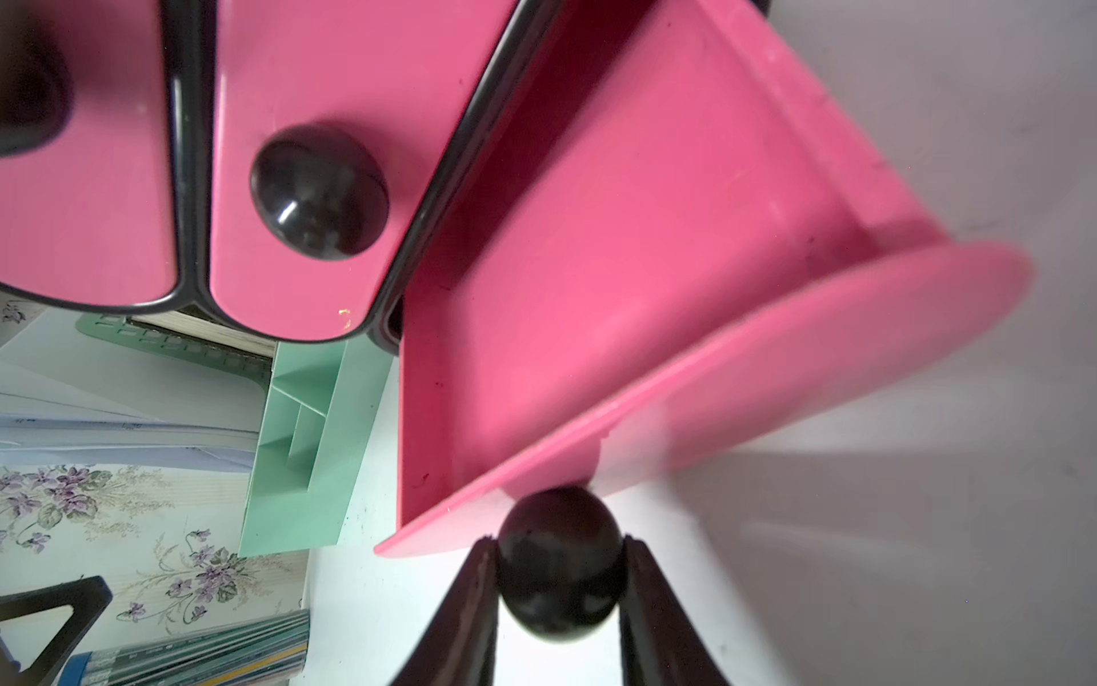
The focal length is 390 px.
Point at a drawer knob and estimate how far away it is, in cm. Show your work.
Location: (317, 179)
Edges: (276, 236), (364, 148)
Apparent span = √((364 − 276)² + (236 − 148)²) = 124 px
Physical span ≈ 2.9 cm
Depth = focal length × physical span / apparent span = 390 × 2.9 / 124 = 9.1 cm
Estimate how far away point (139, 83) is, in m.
0.08
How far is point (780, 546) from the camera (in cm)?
8.8
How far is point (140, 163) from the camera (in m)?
0.09
